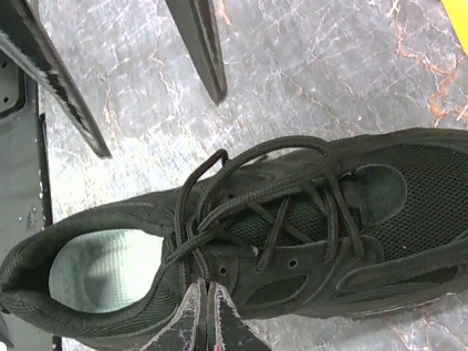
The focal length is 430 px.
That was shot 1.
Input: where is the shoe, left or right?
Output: Right
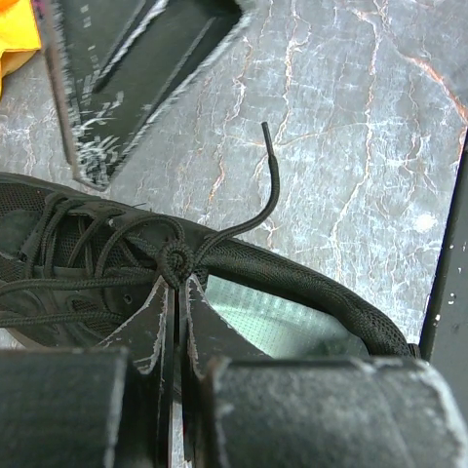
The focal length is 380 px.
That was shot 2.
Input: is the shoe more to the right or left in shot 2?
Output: Left
